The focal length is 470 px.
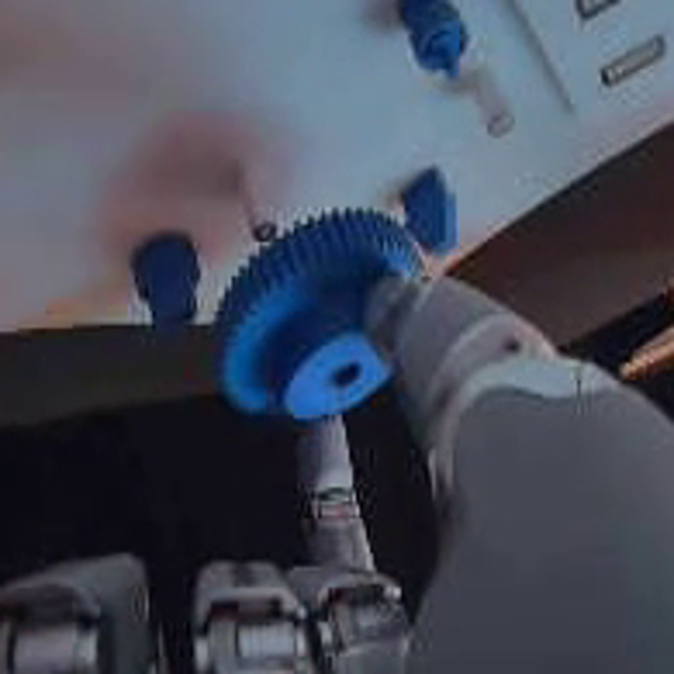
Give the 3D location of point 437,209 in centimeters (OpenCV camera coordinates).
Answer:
(3.7, -4.1, 18.0)

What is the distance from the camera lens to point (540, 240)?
0.276 meters

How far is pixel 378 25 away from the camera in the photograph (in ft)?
0.392

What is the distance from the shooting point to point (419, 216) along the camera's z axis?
0.601 feet

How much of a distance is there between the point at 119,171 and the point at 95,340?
0.098 metres

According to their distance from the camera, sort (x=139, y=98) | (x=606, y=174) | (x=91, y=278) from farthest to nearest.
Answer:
1. (x=606, y=174)
2. (x=91, y=278)
3. (x=139, y=98)

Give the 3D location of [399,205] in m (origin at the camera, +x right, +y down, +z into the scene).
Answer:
(0.025, -0.045, 0.199)

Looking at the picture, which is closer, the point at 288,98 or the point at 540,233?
the point at 288,98

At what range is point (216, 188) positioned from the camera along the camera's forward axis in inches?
5.99

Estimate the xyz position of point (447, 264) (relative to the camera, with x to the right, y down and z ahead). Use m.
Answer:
(0.061, -0.034, 0.264)

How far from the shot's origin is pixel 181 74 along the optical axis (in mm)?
112

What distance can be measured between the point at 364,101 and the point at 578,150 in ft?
0.368

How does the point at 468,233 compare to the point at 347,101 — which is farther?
the point at 468,233

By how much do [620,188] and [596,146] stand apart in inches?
2.31

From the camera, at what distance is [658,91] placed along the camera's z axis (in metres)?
0.153

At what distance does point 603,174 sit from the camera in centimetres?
22.0

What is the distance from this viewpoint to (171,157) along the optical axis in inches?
5.27

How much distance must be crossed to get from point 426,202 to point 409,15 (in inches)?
2.93

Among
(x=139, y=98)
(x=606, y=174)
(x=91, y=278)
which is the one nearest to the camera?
(x=139, y=98)

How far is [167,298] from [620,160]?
0.212 m

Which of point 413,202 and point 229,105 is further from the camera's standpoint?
point 413,202

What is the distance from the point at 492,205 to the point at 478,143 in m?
0.052

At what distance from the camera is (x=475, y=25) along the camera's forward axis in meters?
0.125
